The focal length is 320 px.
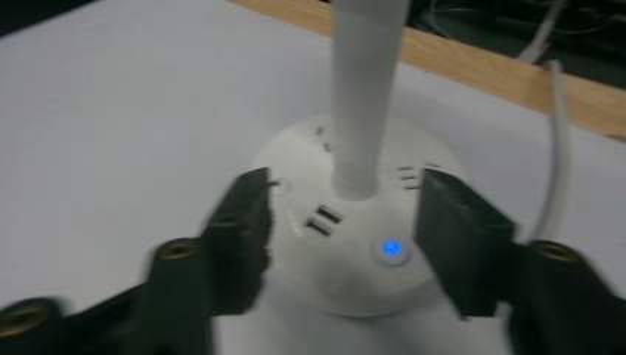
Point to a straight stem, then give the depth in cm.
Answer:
[362, 95], 11.2 cm

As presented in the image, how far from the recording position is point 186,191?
203 millimetres

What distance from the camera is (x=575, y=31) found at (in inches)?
59.08

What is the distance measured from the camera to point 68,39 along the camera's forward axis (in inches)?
13.31

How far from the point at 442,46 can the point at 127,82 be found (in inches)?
12.12

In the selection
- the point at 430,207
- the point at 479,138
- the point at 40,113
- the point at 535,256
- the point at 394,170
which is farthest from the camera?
the point at 40,113

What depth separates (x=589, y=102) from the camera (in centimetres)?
26.9

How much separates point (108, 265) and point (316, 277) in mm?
119

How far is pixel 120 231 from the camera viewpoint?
18.6 centimetres

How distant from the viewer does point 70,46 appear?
32.9cm

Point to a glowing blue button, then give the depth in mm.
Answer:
(391, 249), 139 mm

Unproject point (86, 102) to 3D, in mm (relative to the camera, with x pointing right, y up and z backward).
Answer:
(-189, 62, -266)

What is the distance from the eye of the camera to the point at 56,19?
0.368 metres

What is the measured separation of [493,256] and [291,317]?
10.8 cm

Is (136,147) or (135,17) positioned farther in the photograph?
(135,17)

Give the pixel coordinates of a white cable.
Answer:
[557,139]

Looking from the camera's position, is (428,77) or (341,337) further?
(428,77)

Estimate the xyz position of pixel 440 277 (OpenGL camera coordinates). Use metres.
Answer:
(0.035, -0.027, -0.087)

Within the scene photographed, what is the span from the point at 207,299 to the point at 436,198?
63mm

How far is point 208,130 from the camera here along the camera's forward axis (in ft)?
0.779
